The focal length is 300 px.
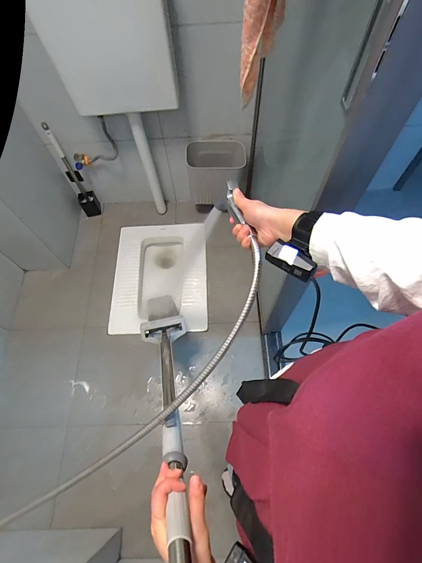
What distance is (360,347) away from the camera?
237mm

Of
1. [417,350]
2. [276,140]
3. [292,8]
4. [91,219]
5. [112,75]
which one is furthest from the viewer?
[91,219]

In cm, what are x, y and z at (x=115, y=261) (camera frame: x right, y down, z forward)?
(-49.6, -10.5, 154.7)

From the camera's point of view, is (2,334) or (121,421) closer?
(121,421)

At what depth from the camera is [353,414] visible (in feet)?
0.617

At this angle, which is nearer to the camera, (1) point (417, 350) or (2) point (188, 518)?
(1) point (417, 350)

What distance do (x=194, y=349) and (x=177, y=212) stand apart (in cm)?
76.3

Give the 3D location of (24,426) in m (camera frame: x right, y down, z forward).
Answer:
(-0.730, 0.569, 1.168)

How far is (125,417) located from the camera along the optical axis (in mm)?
1165

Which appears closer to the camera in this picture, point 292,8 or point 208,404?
point 292,8

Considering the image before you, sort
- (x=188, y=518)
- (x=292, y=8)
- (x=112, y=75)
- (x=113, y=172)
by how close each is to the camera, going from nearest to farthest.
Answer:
(x=188, y=518) → (x=292, y=8) → (x=112, y=75) → (x=113, y=172)

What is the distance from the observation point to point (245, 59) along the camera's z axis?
1.667 feet

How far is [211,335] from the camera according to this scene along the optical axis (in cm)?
132.9

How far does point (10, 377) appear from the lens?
4.151 ft

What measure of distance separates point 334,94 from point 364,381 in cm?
91.3

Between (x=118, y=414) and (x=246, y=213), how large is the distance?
3.360 feet

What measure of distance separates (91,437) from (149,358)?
13.79 inches

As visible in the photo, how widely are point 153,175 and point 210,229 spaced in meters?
0.374

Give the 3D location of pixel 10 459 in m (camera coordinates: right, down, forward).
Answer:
(-0.758, 0.673, 1.127)

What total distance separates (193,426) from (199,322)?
427mm

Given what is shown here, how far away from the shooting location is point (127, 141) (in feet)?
4.102

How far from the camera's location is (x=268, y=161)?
1.275m

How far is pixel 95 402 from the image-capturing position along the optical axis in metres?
1.201
